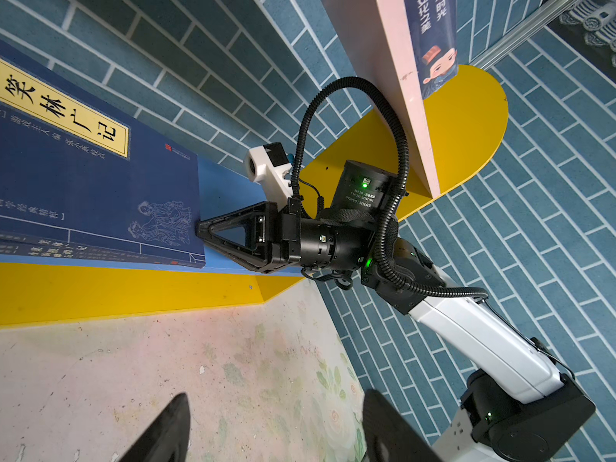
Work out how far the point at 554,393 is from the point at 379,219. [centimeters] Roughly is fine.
The distance is about 26 cm.

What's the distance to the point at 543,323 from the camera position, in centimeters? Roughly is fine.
68 cm, roughly.

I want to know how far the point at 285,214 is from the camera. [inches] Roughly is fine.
Around 10 in.

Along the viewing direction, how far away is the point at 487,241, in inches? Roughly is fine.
About 29 in from the camera.

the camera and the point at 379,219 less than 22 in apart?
Yep

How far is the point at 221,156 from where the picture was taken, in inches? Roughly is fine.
I'd say 25 in.

